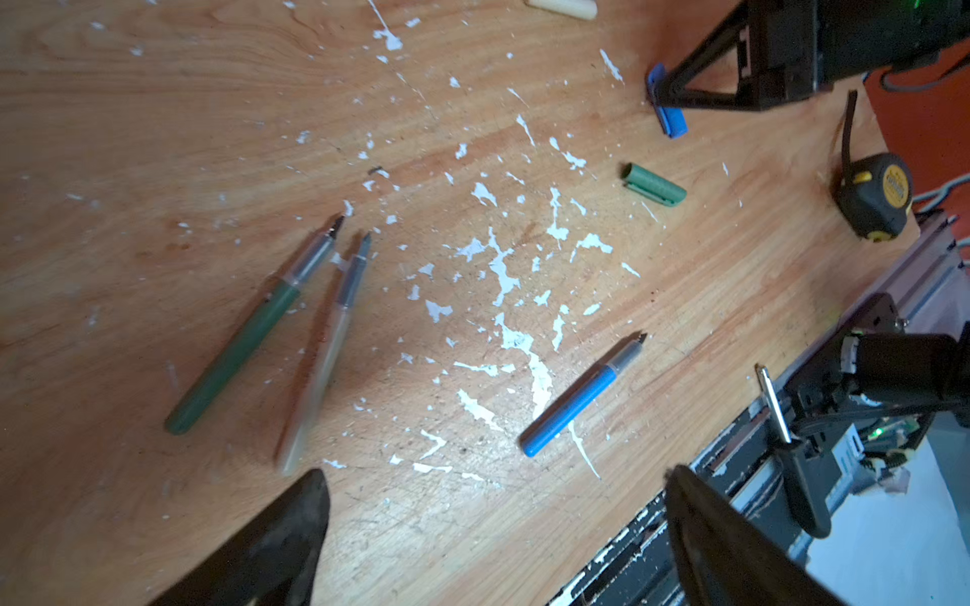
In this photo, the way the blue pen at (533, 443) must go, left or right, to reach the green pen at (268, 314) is left.
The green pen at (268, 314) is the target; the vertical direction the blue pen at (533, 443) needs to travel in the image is up.
